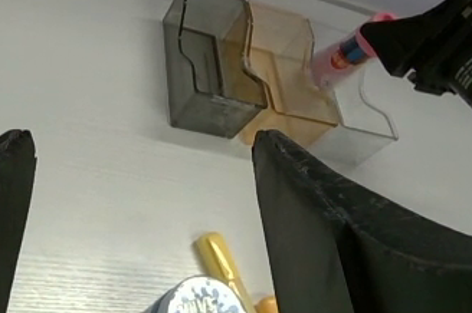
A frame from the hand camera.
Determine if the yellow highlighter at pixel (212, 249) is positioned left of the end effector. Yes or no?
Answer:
no
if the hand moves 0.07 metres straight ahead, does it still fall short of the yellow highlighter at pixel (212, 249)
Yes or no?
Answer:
yes
